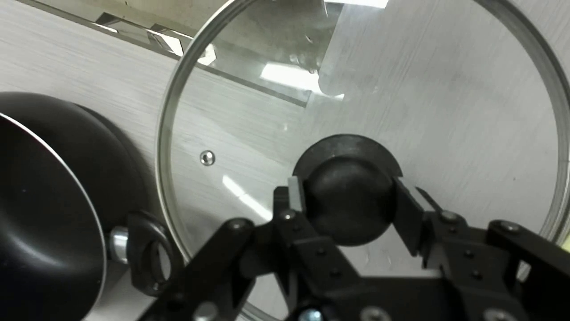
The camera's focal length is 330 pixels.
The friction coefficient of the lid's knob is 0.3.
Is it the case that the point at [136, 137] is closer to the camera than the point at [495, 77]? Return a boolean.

false

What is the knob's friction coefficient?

The knob's friction coefficient is 0.3.

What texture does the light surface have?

It has fine, streaky lines like a brushed finish or wood grain.

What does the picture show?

A black robotic gripper is at the knob of a clear lid with a metal rim, next to a black pot on a light surface.

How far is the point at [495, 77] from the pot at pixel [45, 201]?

around 53.4 centimetres

